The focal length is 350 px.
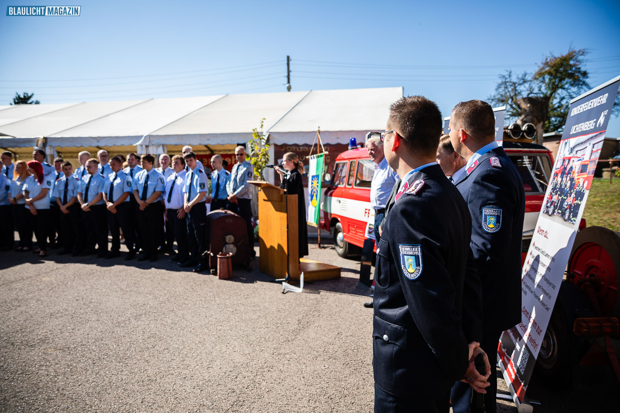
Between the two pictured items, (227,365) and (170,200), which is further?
(170,200)

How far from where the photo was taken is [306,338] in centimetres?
387

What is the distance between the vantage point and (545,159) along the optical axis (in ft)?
17.1

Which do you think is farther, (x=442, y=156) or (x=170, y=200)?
(x=170, y=200)

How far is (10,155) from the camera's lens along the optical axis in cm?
856

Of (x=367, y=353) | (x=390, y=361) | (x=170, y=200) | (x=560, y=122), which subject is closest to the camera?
(x=390, y=361)

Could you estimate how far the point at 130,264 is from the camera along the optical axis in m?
7.18

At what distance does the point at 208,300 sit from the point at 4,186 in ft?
22.2

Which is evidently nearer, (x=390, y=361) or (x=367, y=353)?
(x=390, y=361)

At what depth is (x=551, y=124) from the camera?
3052cm

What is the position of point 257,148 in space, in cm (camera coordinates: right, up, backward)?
(-113, 126, -759)

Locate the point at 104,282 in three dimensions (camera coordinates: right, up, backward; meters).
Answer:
(-3.50, -1.30, -5.97)

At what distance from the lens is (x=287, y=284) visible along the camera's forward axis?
5.61 metres

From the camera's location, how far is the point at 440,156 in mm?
3104

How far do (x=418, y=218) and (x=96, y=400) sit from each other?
3027 mm

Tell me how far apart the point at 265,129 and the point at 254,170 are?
3934mm

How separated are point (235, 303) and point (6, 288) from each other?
3955 mm

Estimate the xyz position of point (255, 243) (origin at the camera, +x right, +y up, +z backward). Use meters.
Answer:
(-1.56, -1.04, -9.95)

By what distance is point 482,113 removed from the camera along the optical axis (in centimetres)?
217

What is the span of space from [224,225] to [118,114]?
10.5 m

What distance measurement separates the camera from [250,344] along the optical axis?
3740 mm

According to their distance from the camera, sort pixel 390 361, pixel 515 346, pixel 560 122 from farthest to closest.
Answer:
pixel 560 122 > pixel 515 346 > pixel 390 361

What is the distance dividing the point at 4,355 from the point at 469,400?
4337 millimetres
